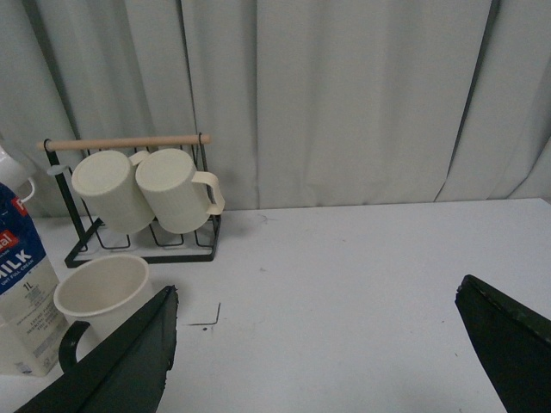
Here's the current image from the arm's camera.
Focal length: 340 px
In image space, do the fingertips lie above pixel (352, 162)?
no

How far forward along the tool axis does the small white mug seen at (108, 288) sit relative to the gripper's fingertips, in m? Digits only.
0.231

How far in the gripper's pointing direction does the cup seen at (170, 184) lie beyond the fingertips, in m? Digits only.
0.304

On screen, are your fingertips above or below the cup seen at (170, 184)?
below

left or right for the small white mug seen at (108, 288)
left

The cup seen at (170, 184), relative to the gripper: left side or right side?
left

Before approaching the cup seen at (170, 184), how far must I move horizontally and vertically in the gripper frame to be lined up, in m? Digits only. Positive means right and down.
[-0.138, 0.113]

